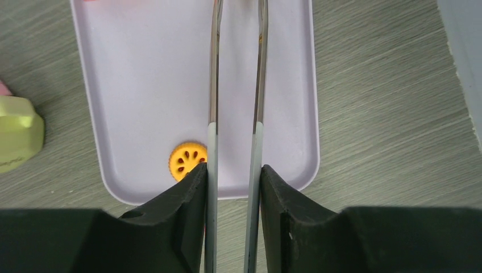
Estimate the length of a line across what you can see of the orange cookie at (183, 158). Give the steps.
True size ≈ 4.2 cm
Edge pixels: (170, 169), (203, 145)
Size in pixels = sqrt((203 - 170)^2 + (169 - 145)^2) = 41 px
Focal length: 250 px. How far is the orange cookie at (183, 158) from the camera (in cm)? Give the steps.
Depth = focal length * true size / size in pixels = 250 * 4.2 / 41 = 25.6 cm
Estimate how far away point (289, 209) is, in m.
0.08
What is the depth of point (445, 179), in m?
0.25
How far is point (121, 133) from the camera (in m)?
0.25
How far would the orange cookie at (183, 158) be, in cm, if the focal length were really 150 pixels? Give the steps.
Depth = focal length * true size / size in pixels = 150 * 4.2 / 41 = 15.4 cm
